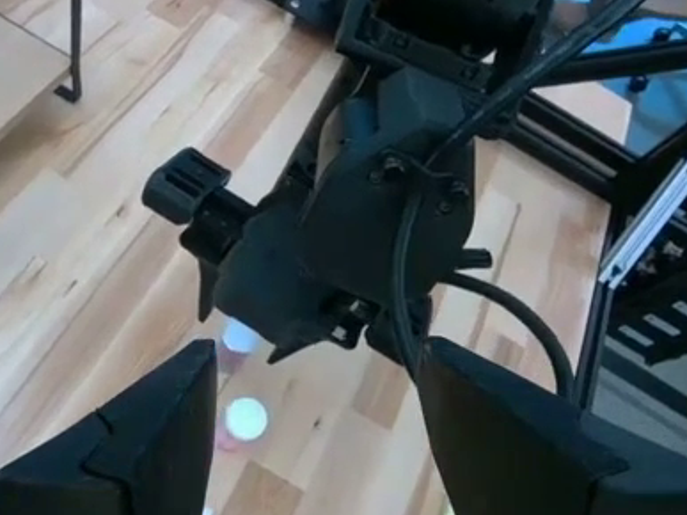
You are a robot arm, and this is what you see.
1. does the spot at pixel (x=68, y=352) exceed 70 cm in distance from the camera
no
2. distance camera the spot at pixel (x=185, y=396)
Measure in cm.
7.7 cm
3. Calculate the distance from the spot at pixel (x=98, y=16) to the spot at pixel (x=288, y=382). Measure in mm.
401 mm
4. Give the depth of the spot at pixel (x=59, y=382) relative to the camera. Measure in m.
0.381 m
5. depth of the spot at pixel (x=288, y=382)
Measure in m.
0.447 m
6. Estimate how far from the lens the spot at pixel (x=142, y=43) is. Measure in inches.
21.5 in
